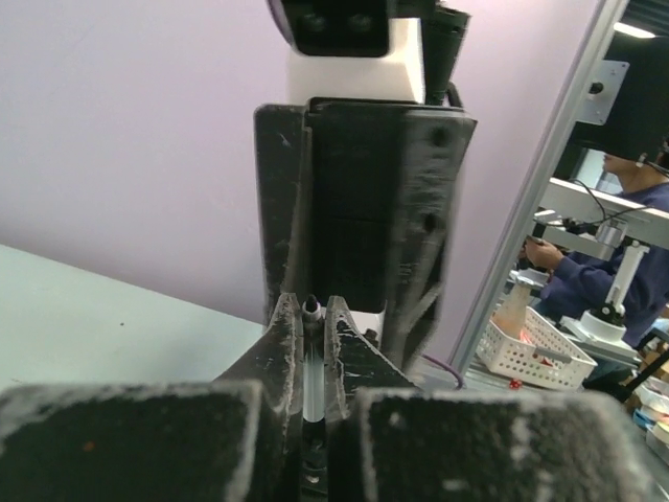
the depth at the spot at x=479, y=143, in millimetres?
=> 768 mm from the camera.
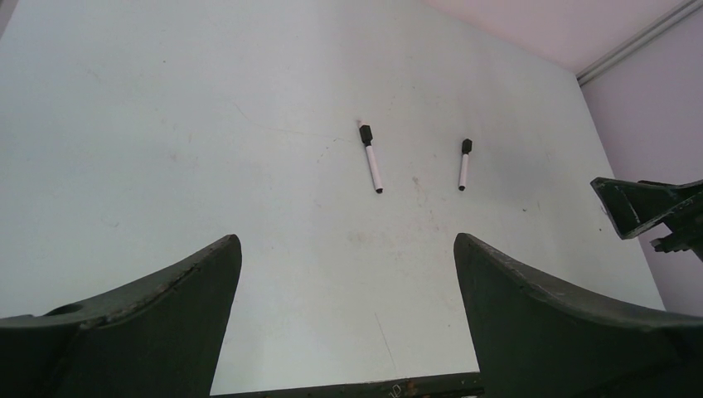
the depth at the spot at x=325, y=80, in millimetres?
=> 535 mm from the camera.
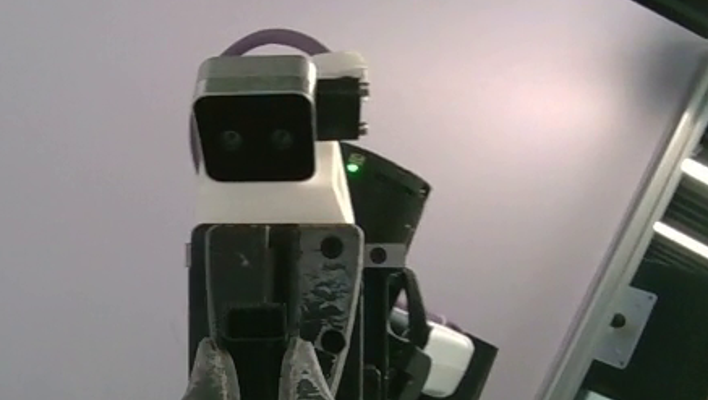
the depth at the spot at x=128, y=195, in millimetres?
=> 825 mm from the camera.
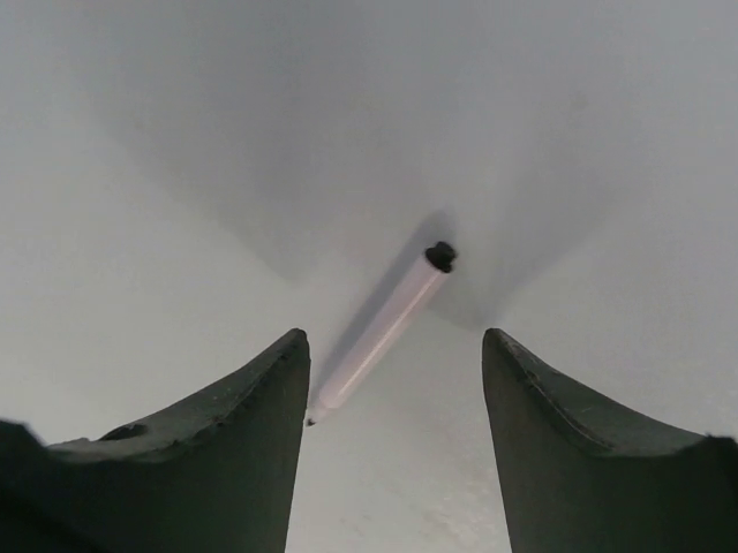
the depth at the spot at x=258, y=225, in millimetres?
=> 159 mm from the camera.
